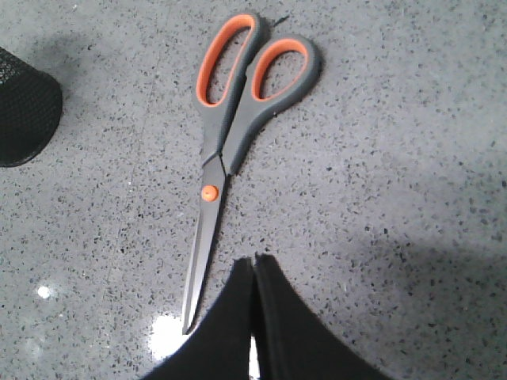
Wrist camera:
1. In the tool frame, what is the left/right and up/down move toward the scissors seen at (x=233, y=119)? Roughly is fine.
Roughly 1 cm to the left and 2 cm up.
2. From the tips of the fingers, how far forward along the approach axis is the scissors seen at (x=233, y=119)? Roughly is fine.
Something like 14 cm.
